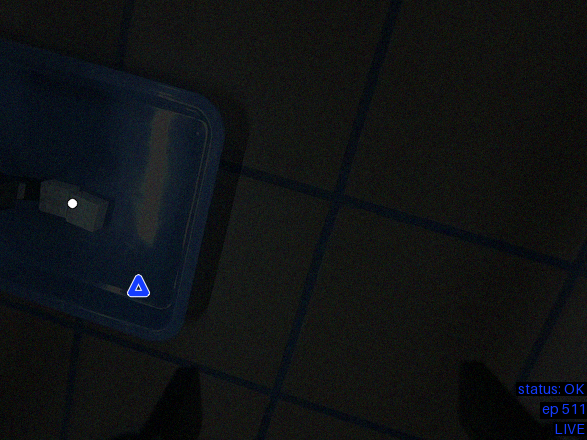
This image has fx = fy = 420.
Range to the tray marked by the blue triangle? 0.475 m
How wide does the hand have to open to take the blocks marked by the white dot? 0.037 m
